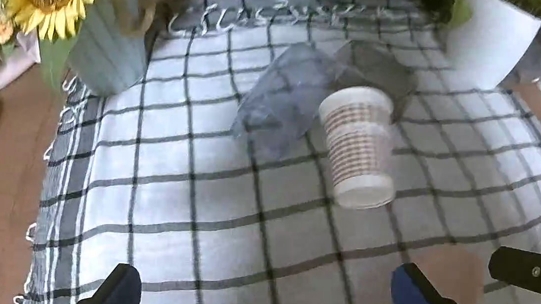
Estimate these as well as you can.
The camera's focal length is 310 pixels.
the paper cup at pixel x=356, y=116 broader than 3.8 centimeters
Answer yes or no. Yes.
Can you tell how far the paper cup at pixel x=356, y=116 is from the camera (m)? 0.250 meters.
